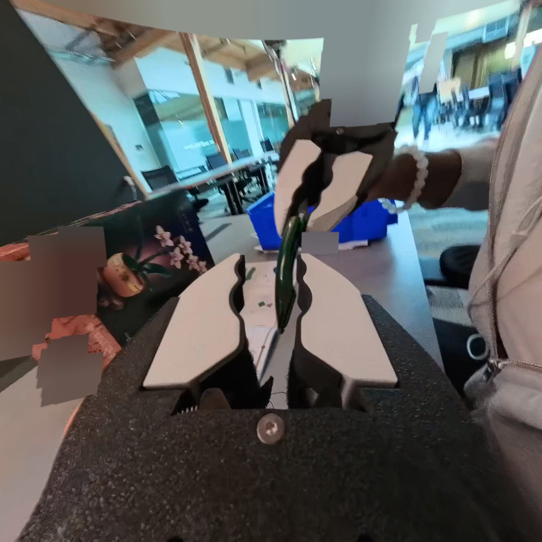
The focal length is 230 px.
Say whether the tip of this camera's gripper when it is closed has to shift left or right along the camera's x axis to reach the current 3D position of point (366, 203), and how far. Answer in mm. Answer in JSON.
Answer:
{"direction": "right", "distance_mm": 171}

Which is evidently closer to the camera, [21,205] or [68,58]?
[21,205]

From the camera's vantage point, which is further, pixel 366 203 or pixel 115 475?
pixel 366 203

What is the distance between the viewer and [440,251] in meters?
1.564

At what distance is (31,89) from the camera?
1.162ft

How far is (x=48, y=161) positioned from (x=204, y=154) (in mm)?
5342

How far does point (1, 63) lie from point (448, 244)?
2.092 m

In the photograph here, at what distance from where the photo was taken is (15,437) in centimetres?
26.1

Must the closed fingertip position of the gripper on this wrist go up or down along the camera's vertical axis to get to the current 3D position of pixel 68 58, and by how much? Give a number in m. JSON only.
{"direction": "up", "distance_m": 3.455}

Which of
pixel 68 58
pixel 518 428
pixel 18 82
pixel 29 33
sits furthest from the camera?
pixel 68 58

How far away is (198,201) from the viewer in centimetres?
300.5

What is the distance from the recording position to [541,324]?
6.04 inches

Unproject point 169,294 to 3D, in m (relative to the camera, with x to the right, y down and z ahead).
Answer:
(-0.170, 0.039, 0.380)

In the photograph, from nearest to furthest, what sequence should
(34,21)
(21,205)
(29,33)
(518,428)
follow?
(518,428)
(21,205)
(29,33)
(34,21)

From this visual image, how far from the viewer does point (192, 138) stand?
4.944m

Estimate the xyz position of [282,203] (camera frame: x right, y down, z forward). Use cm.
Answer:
(0.9, -5.3, 17.7)

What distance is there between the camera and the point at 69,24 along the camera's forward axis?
353.4 centimetres

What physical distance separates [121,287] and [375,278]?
1.209 ft

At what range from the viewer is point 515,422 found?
16.1 cm

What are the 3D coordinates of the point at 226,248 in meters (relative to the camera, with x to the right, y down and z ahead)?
(-0.125, -0.064, 0.637)

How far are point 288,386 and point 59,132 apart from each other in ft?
1.704

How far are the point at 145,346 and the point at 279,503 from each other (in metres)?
0.056

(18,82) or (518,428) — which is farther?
(18,82)

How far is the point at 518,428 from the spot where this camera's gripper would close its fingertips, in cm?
20.9

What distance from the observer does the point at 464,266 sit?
38.4cm

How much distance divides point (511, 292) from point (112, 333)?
1.374 feet

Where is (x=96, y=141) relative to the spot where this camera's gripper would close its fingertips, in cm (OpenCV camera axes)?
(-31.9, -22.7, 27.0)
